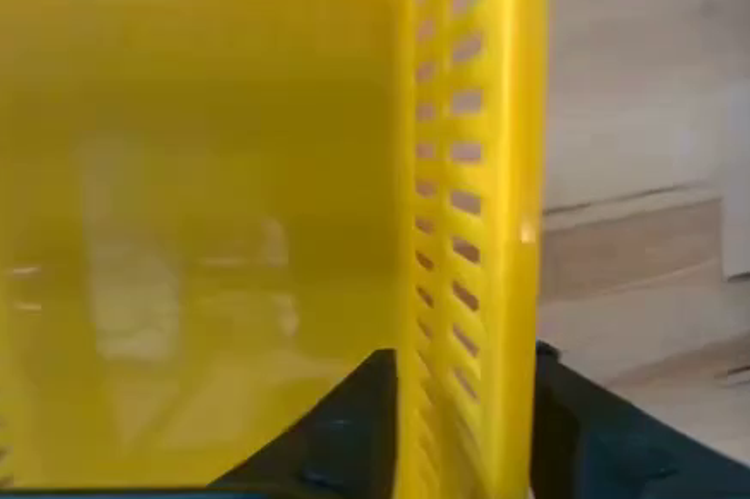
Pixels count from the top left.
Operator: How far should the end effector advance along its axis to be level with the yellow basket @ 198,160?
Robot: 0.9 inches
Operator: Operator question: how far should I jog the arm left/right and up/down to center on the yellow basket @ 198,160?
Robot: left by 2.2 inches, up by 1.5 inches
